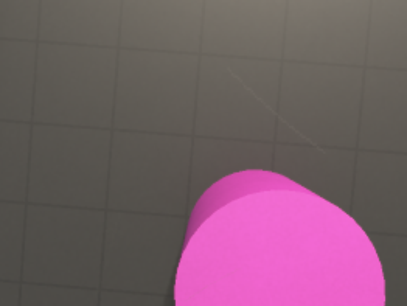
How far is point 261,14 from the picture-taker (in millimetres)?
237

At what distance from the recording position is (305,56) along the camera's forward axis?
0.778 feet

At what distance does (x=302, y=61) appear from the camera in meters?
0.237

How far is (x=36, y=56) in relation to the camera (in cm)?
23.8

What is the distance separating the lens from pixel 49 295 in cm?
23.9

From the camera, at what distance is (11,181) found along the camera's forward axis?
0.783 feet
